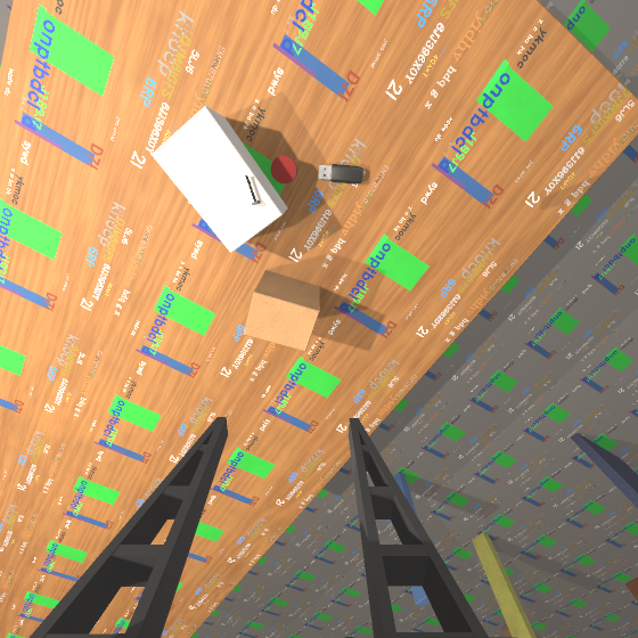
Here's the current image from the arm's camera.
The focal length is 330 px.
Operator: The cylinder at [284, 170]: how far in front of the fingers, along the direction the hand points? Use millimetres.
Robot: About 212 mm.
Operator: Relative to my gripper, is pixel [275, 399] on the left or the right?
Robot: Should be left.
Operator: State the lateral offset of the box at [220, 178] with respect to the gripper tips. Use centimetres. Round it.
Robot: That's 6 cm left.
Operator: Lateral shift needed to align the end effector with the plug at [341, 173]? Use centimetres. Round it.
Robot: About 4 cm right.
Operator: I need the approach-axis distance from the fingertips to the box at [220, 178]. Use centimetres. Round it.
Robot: 18 cm or so.
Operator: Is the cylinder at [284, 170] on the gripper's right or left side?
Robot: Looks like left.
